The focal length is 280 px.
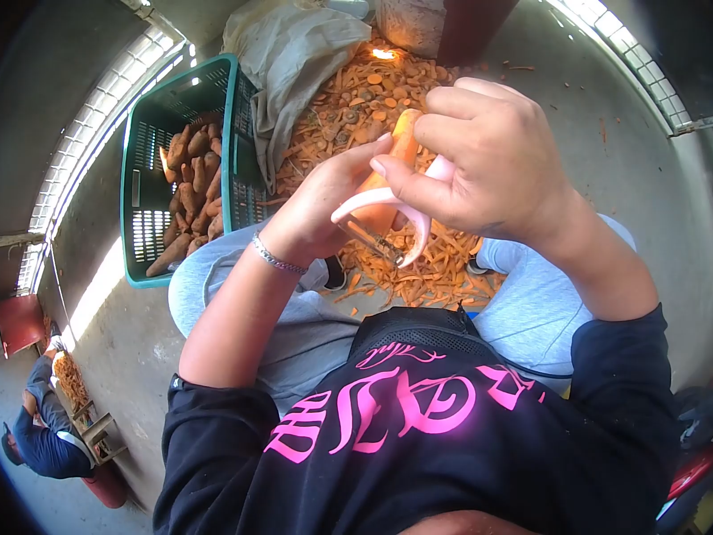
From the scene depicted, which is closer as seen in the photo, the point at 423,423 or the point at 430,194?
the point at 430,194

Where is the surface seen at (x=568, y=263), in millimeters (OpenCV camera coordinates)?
(155, -3, 158)

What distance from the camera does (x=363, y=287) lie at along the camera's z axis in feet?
2.45

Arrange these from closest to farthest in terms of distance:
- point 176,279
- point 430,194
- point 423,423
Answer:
point 430,194
point 423,423
point 176,279

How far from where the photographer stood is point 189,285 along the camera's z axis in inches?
11.59

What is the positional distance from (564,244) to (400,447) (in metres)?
0.18

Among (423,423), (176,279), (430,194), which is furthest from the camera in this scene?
(176,279)

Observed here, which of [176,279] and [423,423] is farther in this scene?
[176,279]

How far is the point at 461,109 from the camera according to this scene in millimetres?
120

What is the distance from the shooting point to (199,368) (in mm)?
236

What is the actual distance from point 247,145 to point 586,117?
109.5 cm

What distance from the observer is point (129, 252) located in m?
0.49

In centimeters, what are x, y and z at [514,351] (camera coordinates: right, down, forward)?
(22.1, 11.9, 32.7)

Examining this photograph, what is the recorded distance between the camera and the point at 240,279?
214 millimetres

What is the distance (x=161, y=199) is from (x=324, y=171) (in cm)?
70.0

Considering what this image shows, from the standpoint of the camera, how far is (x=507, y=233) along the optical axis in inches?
5.66

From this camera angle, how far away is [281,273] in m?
0.22

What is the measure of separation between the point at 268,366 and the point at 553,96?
42.38 inches

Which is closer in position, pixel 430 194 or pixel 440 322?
pixel 430 194

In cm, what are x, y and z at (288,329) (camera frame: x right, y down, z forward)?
(-9.2, 8.4, 35.7)

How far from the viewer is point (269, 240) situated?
0.658 ft

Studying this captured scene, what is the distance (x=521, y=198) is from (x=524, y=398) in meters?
0.17

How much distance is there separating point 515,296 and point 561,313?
84 mm
